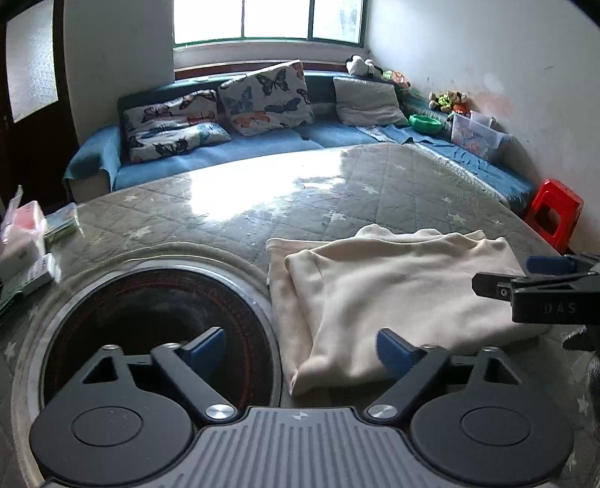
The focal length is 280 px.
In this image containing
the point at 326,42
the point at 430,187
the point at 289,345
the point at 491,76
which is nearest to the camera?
the point at 289,345

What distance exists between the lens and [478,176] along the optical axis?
51.99 inches

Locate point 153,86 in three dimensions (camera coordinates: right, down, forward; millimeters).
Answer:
(-984, -1186, 1390)

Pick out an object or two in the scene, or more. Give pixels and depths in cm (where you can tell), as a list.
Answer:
- blue sofa [330, 135]: 163.6 cm
- quilted table [338, 195]: 38.9 cm
- red stool [555, 210]
- cream garment [394, 292]: 23.1 cm
- round black hob [150, 319]: 22.5 cm

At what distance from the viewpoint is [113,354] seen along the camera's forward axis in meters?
0.08

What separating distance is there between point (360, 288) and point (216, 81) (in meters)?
1.86

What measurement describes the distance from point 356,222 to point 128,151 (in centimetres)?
154.3

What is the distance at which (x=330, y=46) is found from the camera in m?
2.22

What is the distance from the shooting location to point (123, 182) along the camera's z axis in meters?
1.07

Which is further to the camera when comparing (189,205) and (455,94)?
(455,94)

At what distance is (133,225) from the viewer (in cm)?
32.4

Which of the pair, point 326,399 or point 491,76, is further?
point 491,76

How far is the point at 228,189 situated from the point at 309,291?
241 millimetres

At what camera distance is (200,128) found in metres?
1.40

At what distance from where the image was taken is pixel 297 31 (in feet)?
6.86

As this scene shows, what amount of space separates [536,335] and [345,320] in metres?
0.20

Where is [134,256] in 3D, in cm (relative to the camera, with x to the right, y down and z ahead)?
(-19.3, -1.0, 28.2)

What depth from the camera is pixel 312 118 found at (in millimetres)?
1791
